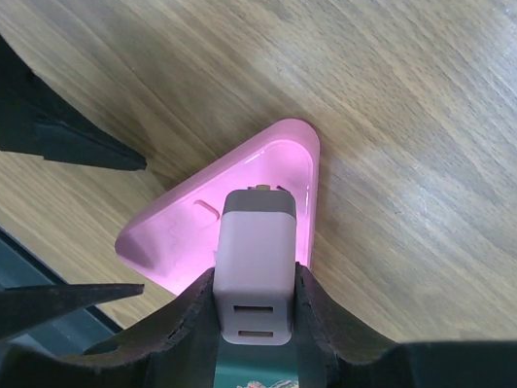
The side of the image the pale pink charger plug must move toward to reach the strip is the left.
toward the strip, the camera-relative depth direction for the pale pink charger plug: farther
